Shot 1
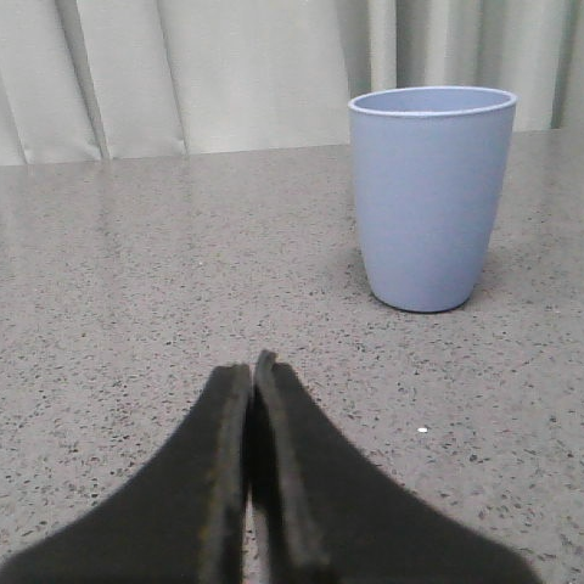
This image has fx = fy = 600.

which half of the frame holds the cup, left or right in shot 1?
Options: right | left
right
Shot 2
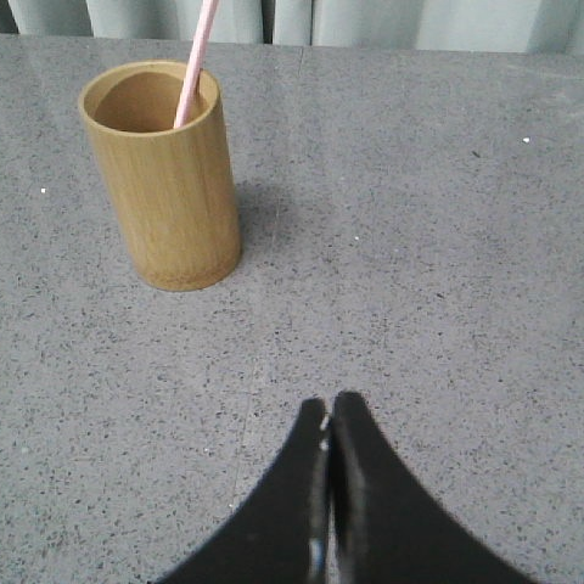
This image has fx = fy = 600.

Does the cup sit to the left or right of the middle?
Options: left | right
left
